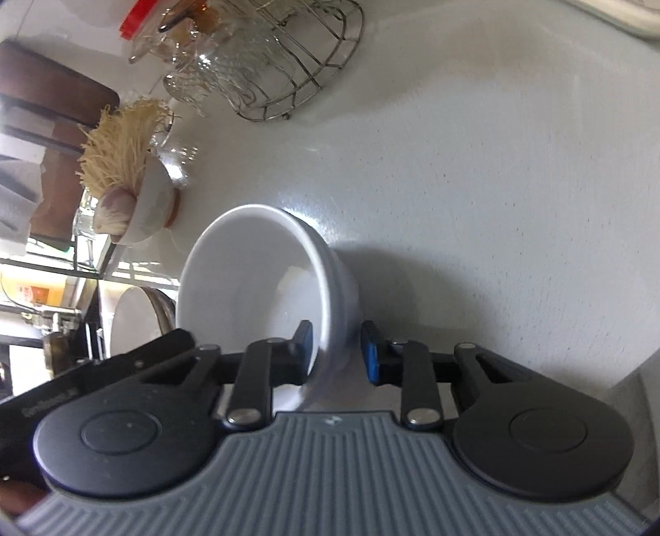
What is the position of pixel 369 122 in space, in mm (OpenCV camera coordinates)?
(25, -95, 202)

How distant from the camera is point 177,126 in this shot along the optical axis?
0.389 m

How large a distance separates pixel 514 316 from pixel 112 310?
23.52 inches

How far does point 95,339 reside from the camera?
63.6 centimetres

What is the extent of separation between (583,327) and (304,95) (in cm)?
26.6

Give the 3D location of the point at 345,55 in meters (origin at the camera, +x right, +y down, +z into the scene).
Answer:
(0.009, -0.173, 0.222)

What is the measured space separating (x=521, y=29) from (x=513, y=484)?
0.827ft

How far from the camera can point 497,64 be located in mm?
153

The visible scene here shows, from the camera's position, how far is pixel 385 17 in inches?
8.22

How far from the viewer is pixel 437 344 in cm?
15.6

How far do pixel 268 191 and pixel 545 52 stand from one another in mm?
242

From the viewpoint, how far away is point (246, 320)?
0.184 m

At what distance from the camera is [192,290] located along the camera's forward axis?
0.553ft

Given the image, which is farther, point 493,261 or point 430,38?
point 430,38

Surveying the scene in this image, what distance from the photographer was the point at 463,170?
16.2 cm

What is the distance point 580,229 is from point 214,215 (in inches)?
11.80

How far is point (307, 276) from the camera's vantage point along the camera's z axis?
0.173 metres

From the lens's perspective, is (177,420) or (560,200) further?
(560,200)

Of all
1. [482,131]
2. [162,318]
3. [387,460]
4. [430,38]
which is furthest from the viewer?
[162,318]

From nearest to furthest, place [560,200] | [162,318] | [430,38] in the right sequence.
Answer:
[560,200] → [430,38] → [162,318]

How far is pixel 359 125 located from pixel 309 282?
11.9cm

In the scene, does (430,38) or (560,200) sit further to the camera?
(430,38)

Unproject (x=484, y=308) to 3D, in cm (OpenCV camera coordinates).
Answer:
(7.9, 2.8, 14.5)
